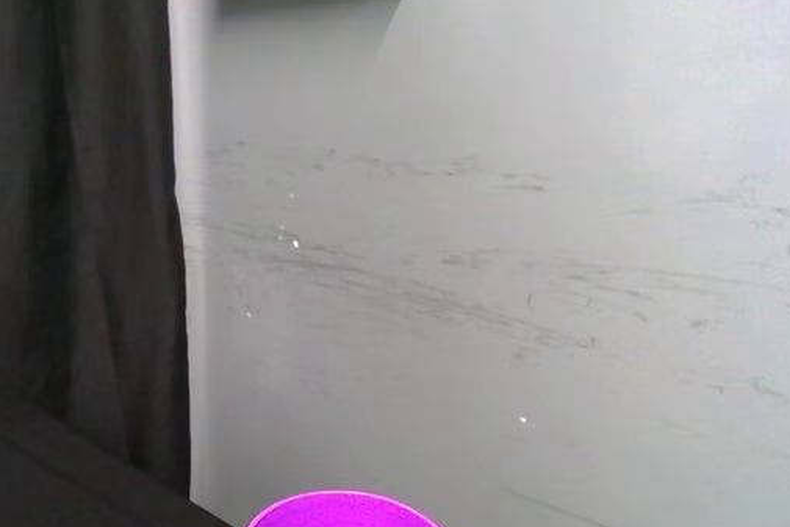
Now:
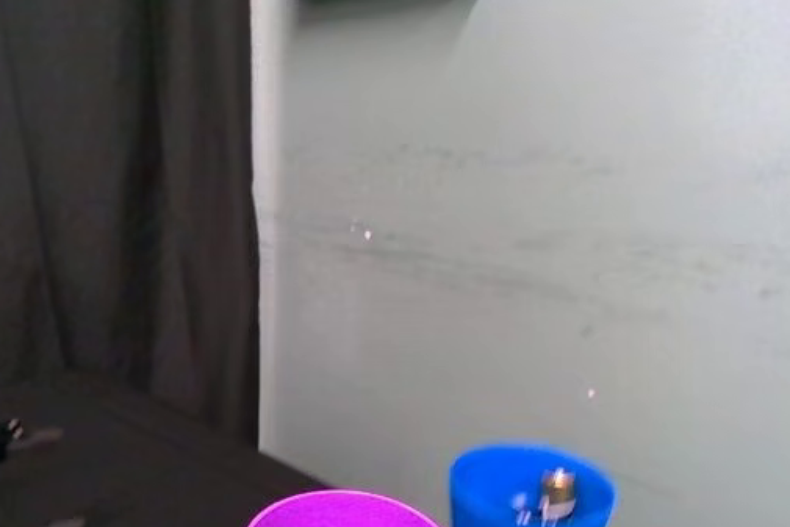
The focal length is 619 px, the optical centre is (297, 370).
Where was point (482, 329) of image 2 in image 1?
[413, 349]
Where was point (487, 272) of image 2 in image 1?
[417, 290]
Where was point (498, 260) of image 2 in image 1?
[428, 277]
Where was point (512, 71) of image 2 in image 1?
[440, 75]
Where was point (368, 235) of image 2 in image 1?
[296, 245]
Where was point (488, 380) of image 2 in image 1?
[420, 403]
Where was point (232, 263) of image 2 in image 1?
[154, 271]
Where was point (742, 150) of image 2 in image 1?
[676, 172]
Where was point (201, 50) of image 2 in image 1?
[112, 41]
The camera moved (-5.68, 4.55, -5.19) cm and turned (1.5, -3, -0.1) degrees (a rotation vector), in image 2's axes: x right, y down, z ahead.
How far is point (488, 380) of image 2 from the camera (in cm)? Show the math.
In image 1: (420, 403)
Lens distortion: small
Without the rotation = (420, 403) rotated by (-1.5, 3, 0.1) degrees = (454, 420)
Shift in y = 420 - 380 = 40 px
Pixels from centre = 420 - 370 = 50 px
Depth = (focal length * move down - pixels from centre * move ahead) / shift = (619 * 4.55 - 50 * (-5.19)) / 40 = (2816.45 - (-259.5)) / 40 = 3075.95 / 40 = 76.9 cm
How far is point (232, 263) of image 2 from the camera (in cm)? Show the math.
In image 1: (154, 271)
Lens distortion: small
Without the rotation = (154, 271) rotated by (-1.5, 3, 0.1) degrees = (188, 288)
Shift in x = 188 - 232 = -44 px
Pixels from centre = 188 - 297 = -109 px
Depth = (focal length * move right - pixels from centre * move ahead) / shift = (619 * (-5.68) - (-109) * (-5.19)) / (-44) = (-3515.92 - 565.71) / (-44) = -4081.63 / (-44) = 92.8 cm
